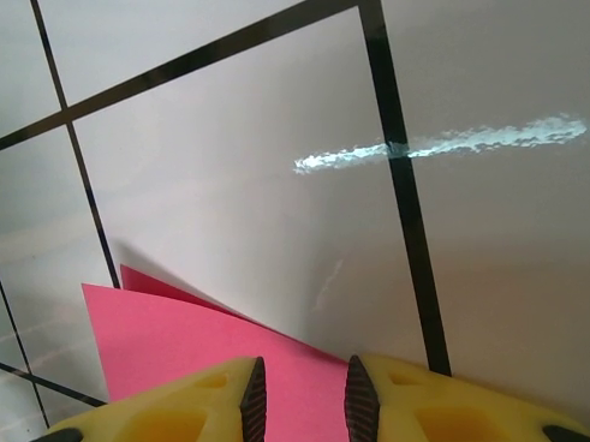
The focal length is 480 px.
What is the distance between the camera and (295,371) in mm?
104

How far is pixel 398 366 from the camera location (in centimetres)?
8.3

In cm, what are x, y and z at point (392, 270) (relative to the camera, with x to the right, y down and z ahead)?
(1.7, 0.9, 8.2)

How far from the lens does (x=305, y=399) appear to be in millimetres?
105

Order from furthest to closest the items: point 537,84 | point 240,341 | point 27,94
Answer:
point 27,94, point 240,341, point 537,84

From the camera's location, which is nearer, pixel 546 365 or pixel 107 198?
pixel 546 365

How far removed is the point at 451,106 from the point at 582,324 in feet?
0.117

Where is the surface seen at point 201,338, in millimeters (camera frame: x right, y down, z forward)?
(-24, 30, 123)

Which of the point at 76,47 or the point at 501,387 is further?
the point at 76,47

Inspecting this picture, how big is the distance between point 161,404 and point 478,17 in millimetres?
71

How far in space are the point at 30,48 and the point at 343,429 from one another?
132mm

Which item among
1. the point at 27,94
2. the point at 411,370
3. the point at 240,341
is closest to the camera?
the point at 411,370

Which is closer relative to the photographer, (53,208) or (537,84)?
(537,84)

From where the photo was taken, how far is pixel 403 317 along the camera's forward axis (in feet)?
0.273

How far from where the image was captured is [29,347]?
20.7 cm

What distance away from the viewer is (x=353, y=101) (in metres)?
0.077

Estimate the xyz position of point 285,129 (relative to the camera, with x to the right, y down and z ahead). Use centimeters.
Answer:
(-0.2, -1.7, 8.7)

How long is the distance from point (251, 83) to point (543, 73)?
50 mm

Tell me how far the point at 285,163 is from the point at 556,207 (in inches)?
1.83

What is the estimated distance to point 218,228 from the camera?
0.107 meters

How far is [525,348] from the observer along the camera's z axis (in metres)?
0.071

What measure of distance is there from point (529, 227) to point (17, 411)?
268mm

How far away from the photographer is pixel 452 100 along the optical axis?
0.221ft
